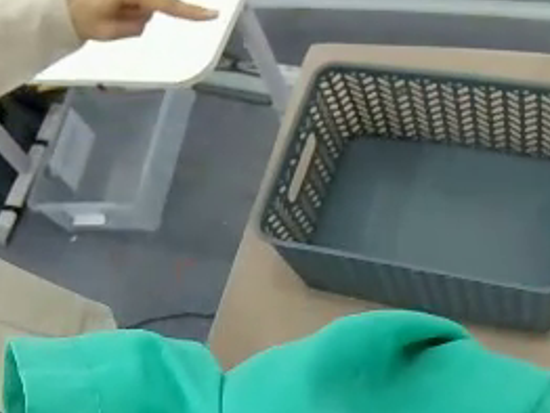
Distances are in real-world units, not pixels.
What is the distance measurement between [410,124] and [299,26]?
5.074ft

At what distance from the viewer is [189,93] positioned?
2.236 metres

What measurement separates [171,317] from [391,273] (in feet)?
4.311

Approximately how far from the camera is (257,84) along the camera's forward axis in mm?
2246

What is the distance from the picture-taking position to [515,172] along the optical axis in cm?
82.0

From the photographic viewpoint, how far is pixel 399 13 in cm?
222.6

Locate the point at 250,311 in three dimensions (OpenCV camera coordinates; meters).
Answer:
(-0.027, 0.116, 0.836)

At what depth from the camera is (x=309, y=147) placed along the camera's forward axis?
2.713 feet

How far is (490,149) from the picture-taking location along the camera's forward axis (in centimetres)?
84.2

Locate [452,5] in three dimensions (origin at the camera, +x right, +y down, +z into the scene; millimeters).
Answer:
(524, -604, 2176)

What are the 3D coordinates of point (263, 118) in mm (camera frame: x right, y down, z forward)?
(-33, -254, 2177)

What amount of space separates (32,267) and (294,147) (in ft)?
5.169

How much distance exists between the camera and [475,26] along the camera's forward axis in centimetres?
211.4

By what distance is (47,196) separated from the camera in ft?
7.157

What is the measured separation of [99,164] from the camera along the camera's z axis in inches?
86.50
